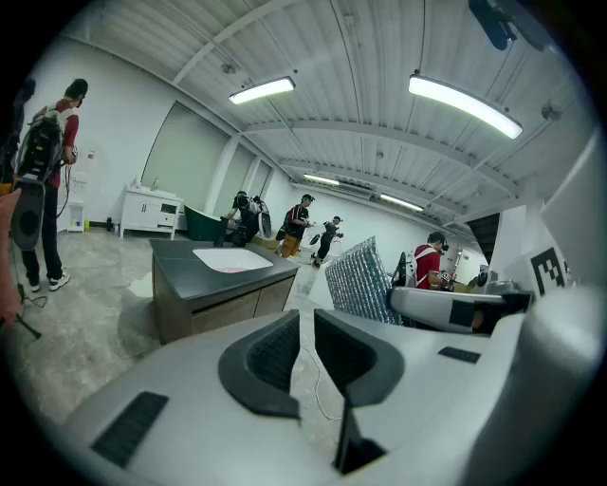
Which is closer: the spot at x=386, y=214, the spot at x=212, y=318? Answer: The spot at x=212, y=318.
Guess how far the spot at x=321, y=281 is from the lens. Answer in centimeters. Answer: Approx. 204 centimetres.
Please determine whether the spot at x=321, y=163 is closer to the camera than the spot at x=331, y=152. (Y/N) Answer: N.
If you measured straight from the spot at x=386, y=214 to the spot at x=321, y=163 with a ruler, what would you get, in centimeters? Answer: Approx. 264 centimetres.
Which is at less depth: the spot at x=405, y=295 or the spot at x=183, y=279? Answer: The spot at x=405, y=295.
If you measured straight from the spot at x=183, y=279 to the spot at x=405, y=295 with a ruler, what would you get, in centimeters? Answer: Approx. 58 centimetres.
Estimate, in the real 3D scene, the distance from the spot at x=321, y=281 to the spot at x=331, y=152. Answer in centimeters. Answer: Approx. 282 centimetres.
